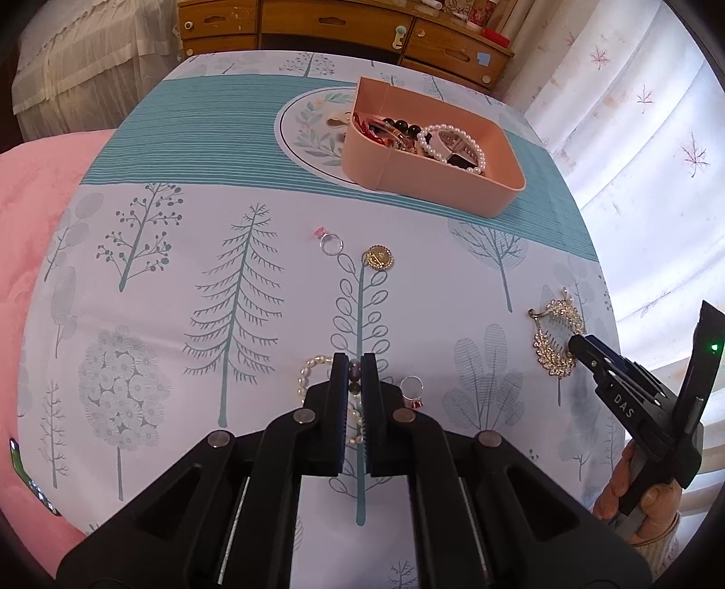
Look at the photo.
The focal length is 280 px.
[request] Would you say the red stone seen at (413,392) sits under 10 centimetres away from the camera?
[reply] no
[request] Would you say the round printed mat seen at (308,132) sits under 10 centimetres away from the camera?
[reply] no
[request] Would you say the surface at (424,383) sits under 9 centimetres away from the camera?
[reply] no
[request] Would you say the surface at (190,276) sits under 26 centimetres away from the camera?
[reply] yes
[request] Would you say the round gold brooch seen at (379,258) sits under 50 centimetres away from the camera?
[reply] yes
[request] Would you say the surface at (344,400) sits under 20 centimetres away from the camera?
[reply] yes
